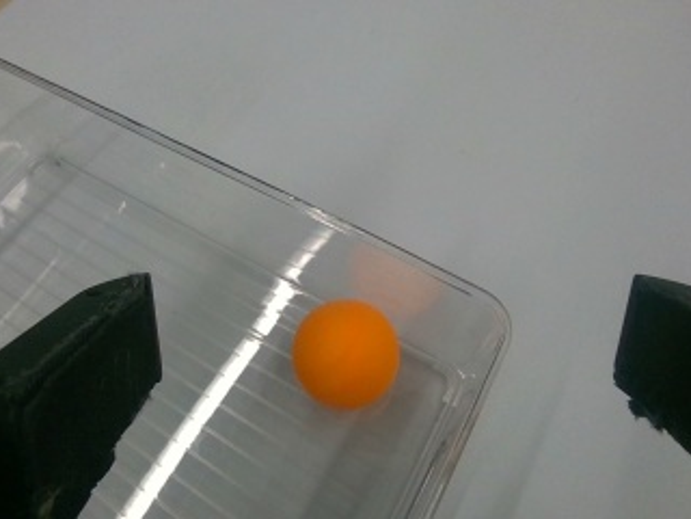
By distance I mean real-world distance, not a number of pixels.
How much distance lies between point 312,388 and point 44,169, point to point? 21.7 centimeters
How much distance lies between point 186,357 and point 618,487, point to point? 18.4 centimeters
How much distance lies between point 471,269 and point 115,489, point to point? 18.0 centimeters
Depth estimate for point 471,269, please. 22.1 centimeters
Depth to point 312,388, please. 16.8 centimeters
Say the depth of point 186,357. 21.2 centimeters
